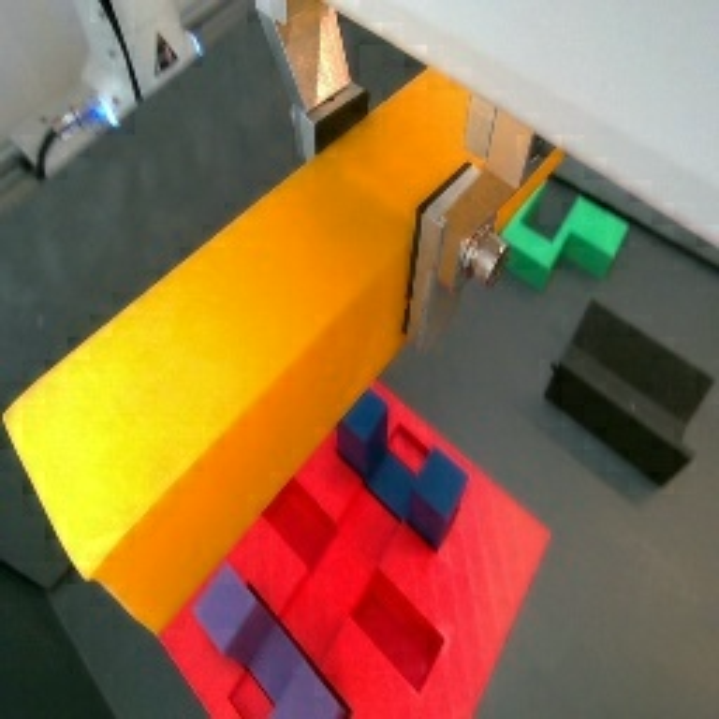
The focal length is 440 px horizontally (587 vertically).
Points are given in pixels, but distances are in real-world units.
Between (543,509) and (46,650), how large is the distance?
0.427m

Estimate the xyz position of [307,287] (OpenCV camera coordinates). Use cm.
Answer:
(-1.1, -1.5, 11.6)

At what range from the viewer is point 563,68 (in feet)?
0.191

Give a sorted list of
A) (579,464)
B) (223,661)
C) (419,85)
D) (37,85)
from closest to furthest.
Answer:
(419,85), (223,661), (579,464), (37,85)

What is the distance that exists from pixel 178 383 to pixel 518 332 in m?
0.440

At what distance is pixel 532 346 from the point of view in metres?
0.472

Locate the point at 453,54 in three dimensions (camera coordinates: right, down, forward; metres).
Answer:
(0.016, -0.036, 0.068)

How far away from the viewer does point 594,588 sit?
371mm

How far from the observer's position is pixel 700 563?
1.228 ft

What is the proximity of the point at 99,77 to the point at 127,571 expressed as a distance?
0.608 metres

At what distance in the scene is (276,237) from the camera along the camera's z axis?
12.5 cm

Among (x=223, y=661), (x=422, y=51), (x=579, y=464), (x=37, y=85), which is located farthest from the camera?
(x=37, y=85)

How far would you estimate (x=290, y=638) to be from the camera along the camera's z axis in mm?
328

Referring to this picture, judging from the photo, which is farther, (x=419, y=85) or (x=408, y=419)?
(x=408, y=419)

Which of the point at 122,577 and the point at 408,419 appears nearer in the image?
the point at 122,577

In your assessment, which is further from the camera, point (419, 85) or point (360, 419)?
point (360, 419)

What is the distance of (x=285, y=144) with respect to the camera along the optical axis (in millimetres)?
494

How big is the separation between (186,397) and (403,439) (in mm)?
303

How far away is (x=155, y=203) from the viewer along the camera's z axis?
1.393ft

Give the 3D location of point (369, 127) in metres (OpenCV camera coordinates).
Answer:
(0.006, -0.060, 0.149)

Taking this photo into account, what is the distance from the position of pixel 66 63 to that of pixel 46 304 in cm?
62.6

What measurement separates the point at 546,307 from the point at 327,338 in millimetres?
443

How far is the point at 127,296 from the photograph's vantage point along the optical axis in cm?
41.4
